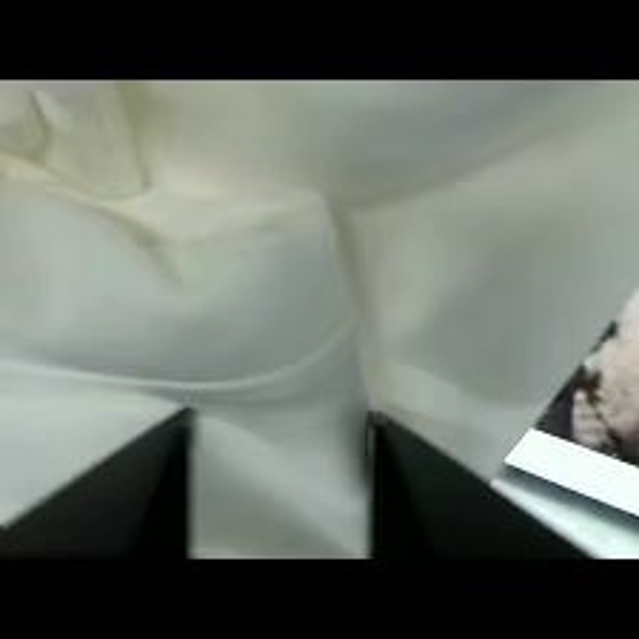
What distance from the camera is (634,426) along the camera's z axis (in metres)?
0.150
